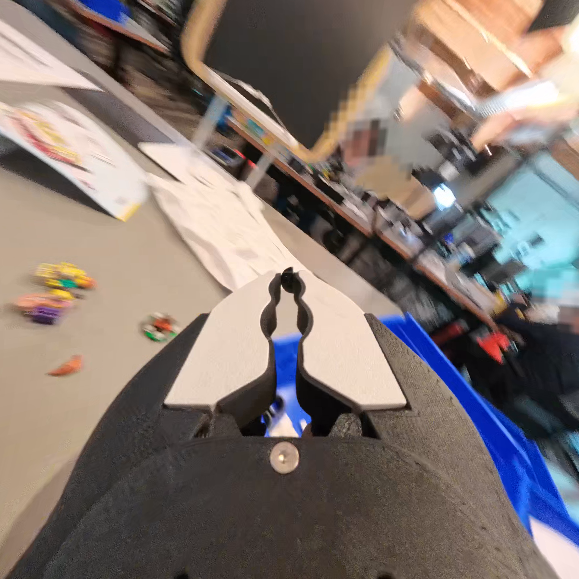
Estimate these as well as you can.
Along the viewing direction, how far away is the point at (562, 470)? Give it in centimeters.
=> About 197.2 centimeters
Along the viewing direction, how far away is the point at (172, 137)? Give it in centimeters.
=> About 56.8 centimeters
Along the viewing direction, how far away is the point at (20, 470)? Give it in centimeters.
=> About 14.9 centimeters
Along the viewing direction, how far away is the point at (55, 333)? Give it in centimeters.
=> About 20.4 centimeters
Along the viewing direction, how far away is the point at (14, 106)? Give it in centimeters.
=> About 34.8 centimeters
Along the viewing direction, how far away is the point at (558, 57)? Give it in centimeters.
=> About 337.9 centimeters
